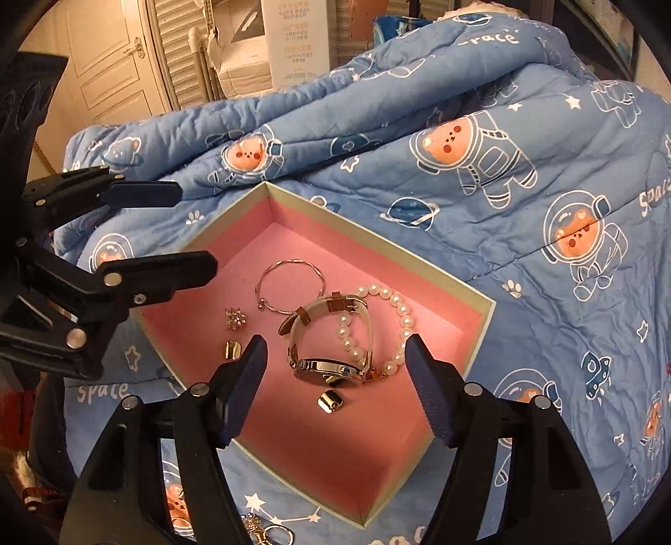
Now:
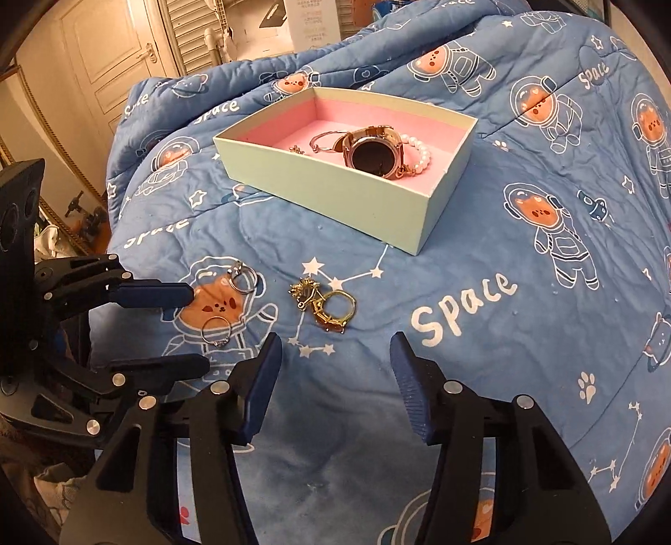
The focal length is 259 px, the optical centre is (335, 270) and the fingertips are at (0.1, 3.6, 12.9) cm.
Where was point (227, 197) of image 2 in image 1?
[161, 370]
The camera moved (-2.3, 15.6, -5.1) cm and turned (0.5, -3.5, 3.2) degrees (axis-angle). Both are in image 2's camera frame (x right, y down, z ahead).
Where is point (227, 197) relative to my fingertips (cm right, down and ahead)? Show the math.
Same point in image 1: (161, 370)
Lens distortion: too large to triangulate
Estimated depth ≈ 21.6 cm
Right of the camera ≈ -9.9 cm
Down from the camera ≈ -6.7 cm
From the fingertips = (right, down, depth) − fingertips = (-9.9, -6.7, 21.6) − (0.1, 3.6, 12.9) = (-10.0, -10.3, 8.7) cm
Between the fingers? no
